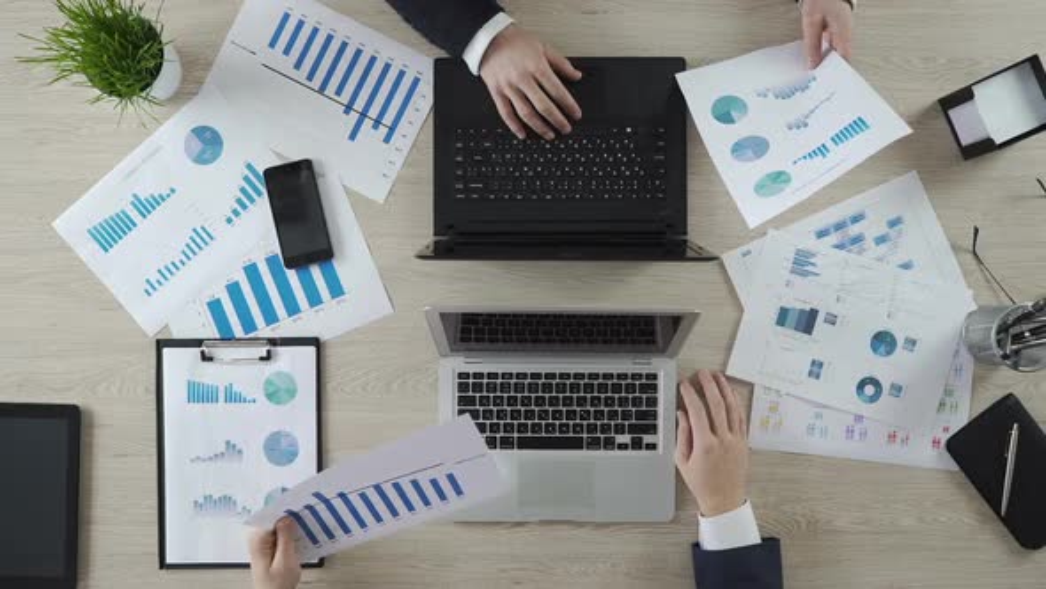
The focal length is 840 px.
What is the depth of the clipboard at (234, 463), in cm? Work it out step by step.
Opposite edges: (239, 338), (239, 567)
Real span parallel to the image plane ≈ 33.0 cm
Span in the image = 567 − 338 = 229 px
Depth = focal length × real span ÷ span in the image = 840 × 33.0 ÷ 229 = 121.0 cm
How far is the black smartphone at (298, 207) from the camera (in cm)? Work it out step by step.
Opposite edges: (285, 162), (310, 265)
Real span parallel to the image plane ≈ 15.2 cm
Span in the image = √((310 − 285)² + (265 − 162)²) = 106 px
Depth = focal length × real span ÷ span in the image = 840 × 15.2 ÷ 106 = 120.5 cm
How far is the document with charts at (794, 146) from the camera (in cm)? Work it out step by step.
Opposite edges: (715, 169), (868, 82)
Real span parallel to the image plane ≈ 25.2 cm
Span in the image = √((868 − 715)² + (169 − 82)²) = 176 px
Depth = focal length × real span ÷ span in the image = 840 × 25.2 ÷ 176 = 120.3 cm
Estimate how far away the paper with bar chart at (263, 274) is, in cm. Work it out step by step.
Opposite edges: (172, 336), (333, 176)
Real span parallel to the image plane ≈ 32.8 cm
Span in the image = √((333 − 172)² + (336 − 176)²) = 227 px
Depth = focal length × real span ÷ span in the image = 840 × 32.8 ÷ 227 = 121.4 cm
